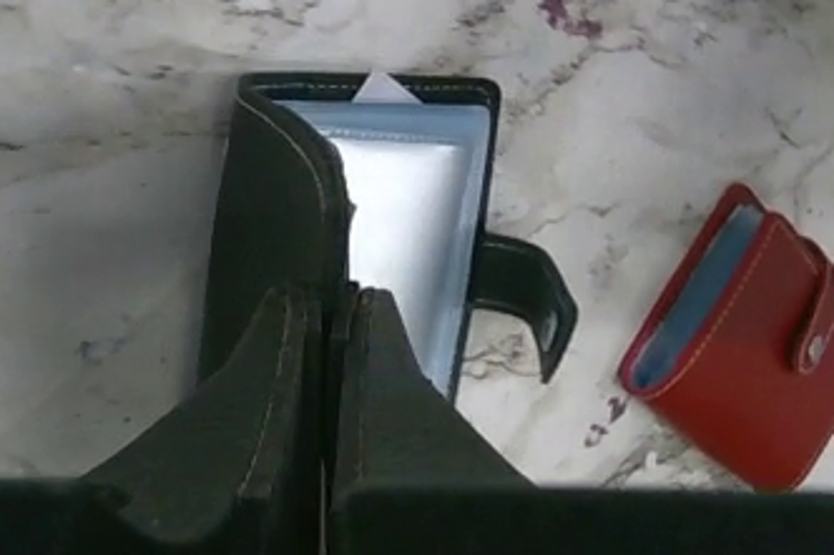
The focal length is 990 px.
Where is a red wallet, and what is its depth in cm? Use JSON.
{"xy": [749, 360], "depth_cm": 31.6}
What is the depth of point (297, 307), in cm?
12.9
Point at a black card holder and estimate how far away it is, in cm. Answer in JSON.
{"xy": [285, 209], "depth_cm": 16.2}
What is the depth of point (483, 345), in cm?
27.5
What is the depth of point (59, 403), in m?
0.206
